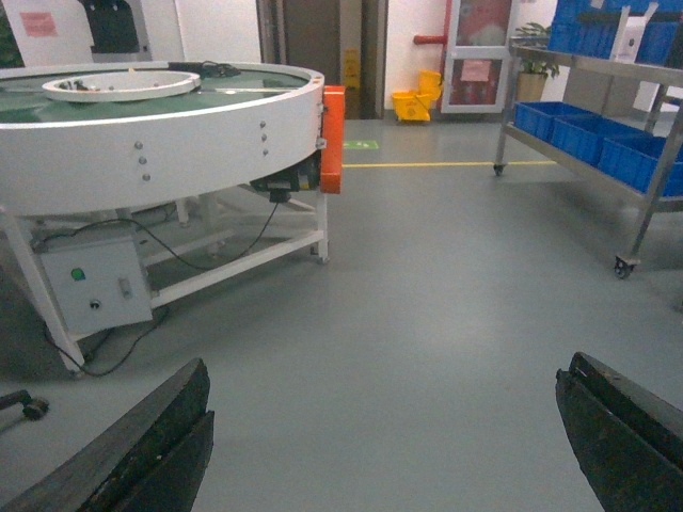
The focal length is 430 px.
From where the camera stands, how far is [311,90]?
1598 millimetres

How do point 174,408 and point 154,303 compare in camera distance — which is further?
point 154,303

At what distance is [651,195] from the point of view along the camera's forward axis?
185.1 centimetres

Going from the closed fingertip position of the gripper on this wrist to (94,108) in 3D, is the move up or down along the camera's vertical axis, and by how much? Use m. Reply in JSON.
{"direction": "up", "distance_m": 0.577}

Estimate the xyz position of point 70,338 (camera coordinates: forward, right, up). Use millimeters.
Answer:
(1421, -929, -238)

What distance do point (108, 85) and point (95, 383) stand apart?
1385mm

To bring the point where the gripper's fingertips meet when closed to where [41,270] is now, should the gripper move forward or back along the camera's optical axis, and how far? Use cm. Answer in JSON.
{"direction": "forward", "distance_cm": 118.7}

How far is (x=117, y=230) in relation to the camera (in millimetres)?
1368

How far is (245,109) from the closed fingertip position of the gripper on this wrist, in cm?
136.0

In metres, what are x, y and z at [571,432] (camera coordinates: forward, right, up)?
(0.111, 0.057, -0.043)

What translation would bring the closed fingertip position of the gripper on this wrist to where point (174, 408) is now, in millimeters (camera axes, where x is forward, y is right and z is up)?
(-18, -43, -5)

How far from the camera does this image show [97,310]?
4.616ft

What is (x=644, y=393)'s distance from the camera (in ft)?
0.27

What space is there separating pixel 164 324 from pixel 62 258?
0.53 m

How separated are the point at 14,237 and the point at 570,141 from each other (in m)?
2.60

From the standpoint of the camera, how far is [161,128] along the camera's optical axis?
1178mm

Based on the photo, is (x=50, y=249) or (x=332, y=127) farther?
(x=332, y=127)

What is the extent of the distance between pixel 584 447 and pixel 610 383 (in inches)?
1.29

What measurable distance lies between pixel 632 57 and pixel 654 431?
8.700 feet

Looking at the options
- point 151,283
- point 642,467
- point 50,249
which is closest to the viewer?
point 642,467

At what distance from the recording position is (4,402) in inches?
50.30

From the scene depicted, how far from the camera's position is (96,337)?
1671 mm

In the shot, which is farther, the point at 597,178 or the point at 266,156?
the point at 597,178

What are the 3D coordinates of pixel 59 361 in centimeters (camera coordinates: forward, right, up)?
(155.8, -106.2, -34.3)

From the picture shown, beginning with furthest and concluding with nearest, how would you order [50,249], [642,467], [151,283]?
1. [151,283]
2. [50,249]
3. [642,467]

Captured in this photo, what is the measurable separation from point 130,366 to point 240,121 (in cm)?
94.7

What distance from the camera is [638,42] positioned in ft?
6.81
